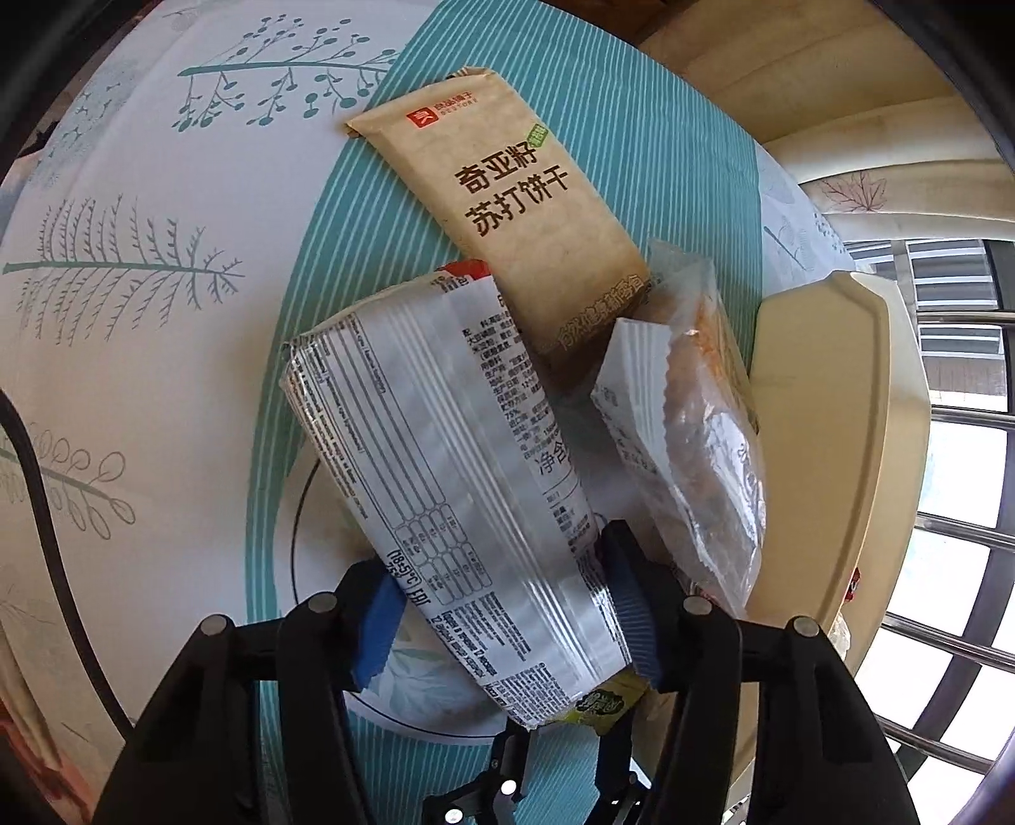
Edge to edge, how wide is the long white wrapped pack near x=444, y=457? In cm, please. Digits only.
5.7
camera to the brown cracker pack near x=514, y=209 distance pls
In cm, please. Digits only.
11.8
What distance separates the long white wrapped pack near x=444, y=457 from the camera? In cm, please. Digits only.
9.3
